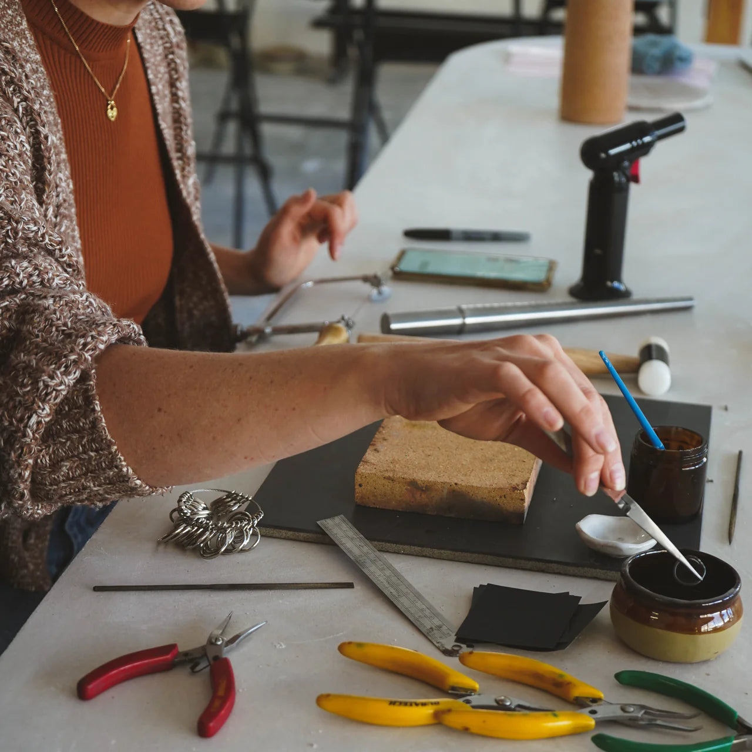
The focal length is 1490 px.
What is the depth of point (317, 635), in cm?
97.1
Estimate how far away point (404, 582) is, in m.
1.012
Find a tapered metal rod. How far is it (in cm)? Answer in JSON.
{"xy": [517, 315], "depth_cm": 135.7}
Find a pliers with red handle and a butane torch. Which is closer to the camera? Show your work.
Pliers with red handle: at (173, 660), depth ≈ 94.2 cm
Butane torch: at (613, 201), depth ≈ 138.4 cm
Comparison: 94.2 < 138.4
Closer to the camera: pliers with red handle
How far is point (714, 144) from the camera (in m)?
1.930
